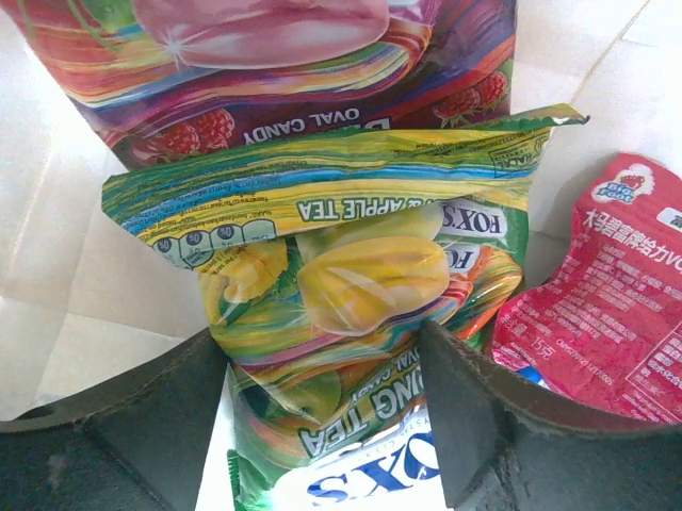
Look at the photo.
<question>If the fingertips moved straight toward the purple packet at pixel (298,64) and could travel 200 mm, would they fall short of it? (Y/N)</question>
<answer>N</answer>
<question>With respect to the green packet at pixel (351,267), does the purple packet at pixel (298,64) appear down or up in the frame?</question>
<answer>up</answer>
